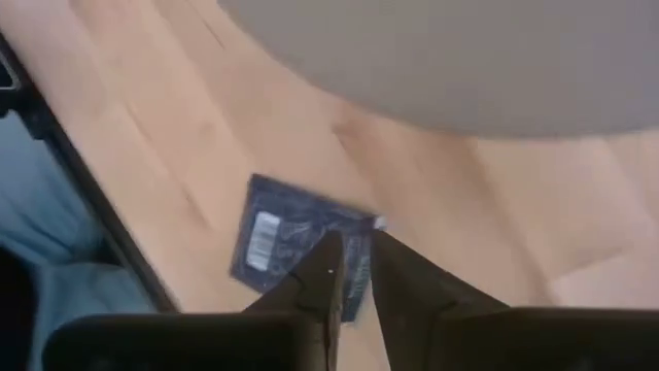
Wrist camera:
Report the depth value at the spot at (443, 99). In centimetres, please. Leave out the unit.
14.6
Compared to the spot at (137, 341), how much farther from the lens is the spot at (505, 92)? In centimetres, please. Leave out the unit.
10.4
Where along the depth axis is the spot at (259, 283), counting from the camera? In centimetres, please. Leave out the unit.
18.7
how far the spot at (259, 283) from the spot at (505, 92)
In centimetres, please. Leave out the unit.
15.3
